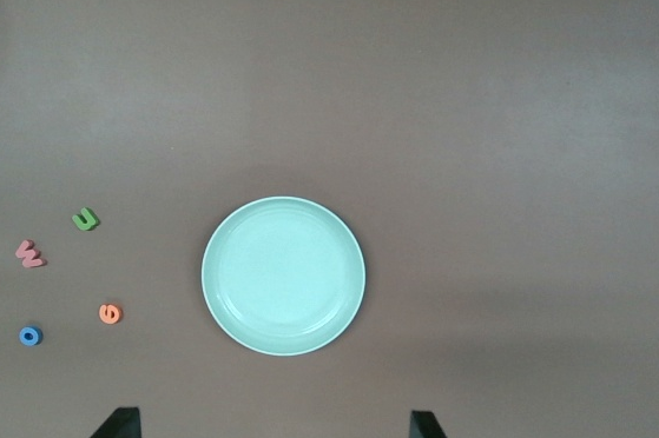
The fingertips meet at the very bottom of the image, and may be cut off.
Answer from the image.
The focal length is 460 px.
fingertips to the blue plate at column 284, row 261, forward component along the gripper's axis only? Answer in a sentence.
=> In the pointing direction, the distance still to close between the jaws and the blue plate is 411 mm.
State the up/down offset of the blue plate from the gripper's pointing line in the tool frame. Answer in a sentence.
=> The gripper's vertical error to the blue plate, expressed in its own frame, is 4 mm up.
